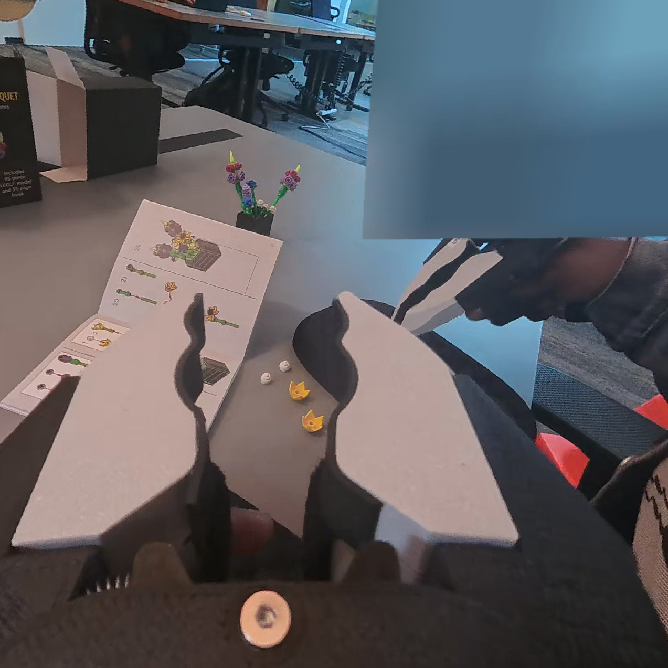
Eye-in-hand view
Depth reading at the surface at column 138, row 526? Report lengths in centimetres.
6.0 cm
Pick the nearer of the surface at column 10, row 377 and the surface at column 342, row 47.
the surface at column 10, row 377
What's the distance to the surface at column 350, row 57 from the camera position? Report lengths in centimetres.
444.7 cm
